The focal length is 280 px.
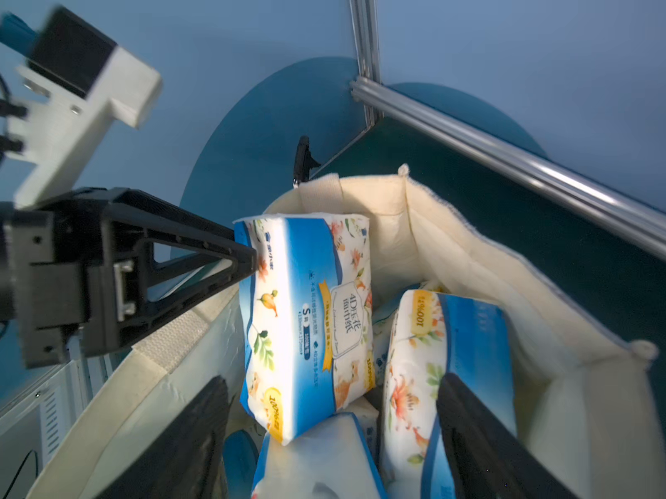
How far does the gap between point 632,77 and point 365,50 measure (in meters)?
0.387

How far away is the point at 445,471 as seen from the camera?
0.149 meters

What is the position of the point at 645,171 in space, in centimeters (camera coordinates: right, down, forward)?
(37.8, -8.8, 34.9)

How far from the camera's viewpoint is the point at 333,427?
19.0cm

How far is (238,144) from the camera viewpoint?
1.549 feet

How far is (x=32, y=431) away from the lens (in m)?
0.480

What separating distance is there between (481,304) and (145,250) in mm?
206

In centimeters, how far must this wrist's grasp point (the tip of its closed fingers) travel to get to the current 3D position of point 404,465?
9.5

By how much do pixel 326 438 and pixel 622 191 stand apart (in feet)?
1.556

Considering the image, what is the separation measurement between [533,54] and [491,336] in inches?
14.84

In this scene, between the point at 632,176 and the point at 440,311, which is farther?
the point at 632,176

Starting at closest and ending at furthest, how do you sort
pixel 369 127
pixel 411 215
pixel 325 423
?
pixel 325 423 → pixel 411 215 → pixel 369 127

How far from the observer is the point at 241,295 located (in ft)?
0.677

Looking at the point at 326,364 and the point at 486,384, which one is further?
the point at 326,364

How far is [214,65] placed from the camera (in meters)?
0.387

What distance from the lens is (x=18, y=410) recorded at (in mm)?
505

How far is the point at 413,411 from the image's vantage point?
0.162m

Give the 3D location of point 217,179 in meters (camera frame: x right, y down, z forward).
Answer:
(-0.204, -0.115, 0.482)

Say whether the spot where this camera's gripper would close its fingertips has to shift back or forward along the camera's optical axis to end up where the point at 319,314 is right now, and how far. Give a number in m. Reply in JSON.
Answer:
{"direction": "forward", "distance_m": 0.094}

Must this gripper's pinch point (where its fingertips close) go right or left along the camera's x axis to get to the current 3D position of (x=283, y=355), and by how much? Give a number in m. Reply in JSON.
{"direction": "left", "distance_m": 0.029}

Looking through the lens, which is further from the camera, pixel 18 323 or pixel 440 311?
pixel 440 311

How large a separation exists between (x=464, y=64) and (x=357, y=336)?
0.455m

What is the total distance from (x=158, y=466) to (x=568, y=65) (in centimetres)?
49.8

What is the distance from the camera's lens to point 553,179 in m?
0.410

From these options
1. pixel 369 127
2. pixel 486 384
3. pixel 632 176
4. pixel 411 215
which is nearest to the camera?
pixel 486 384

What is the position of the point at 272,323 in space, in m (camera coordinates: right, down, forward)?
(-0.041, 0.045, 0.185)

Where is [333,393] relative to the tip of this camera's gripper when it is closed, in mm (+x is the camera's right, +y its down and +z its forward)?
(3, 46, 103)
